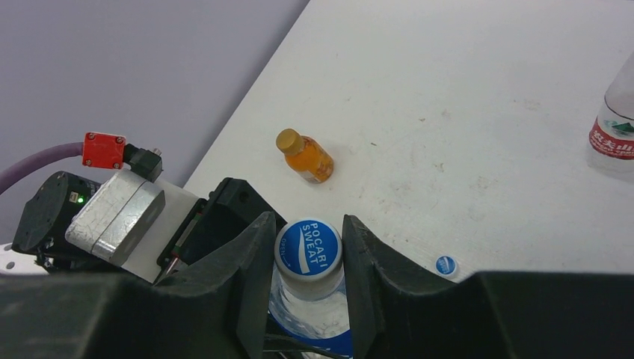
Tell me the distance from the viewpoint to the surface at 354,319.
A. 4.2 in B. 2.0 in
A. 4.2 in
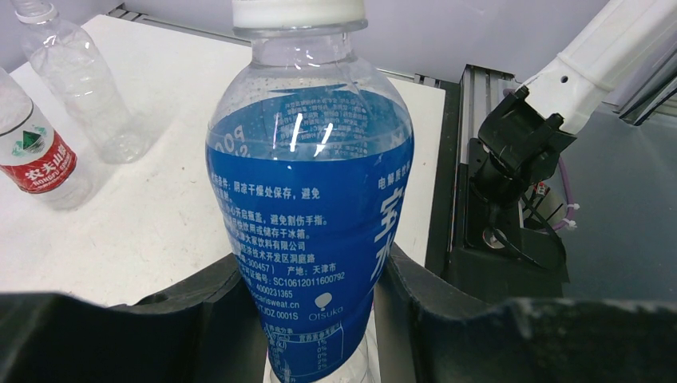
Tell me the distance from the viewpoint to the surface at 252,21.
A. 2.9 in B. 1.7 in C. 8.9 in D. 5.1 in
A. 2.9 in
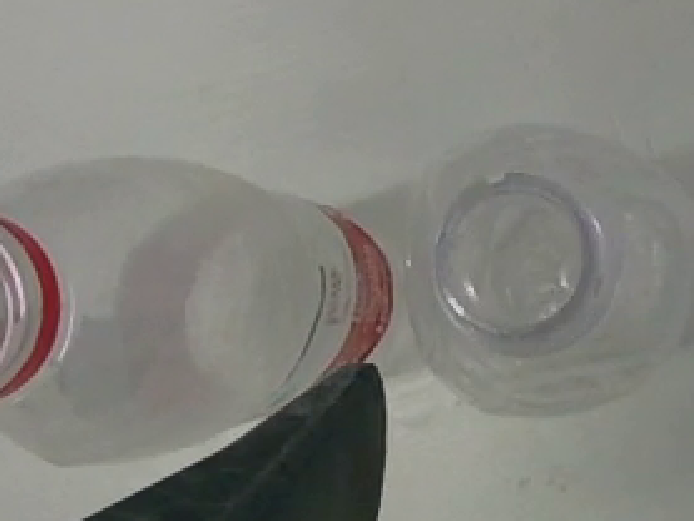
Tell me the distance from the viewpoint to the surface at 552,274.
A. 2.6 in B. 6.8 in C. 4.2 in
B. 6.8 in
